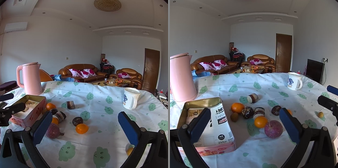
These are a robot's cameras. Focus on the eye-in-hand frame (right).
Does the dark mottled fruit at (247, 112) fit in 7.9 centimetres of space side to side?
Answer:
yep
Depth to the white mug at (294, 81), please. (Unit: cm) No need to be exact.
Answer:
43 centimetres
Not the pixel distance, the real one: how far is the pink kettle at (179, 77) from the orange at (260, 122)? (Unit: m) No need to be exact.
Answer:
0.36 metres
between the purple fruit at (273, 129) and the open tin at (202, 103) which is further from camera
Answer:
the open tin
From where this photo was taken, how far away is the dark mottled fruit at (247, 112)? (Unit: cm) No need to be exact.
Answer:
25 centimetres
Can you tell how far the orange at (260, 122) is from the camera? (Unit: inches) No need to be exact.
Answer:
8 inches
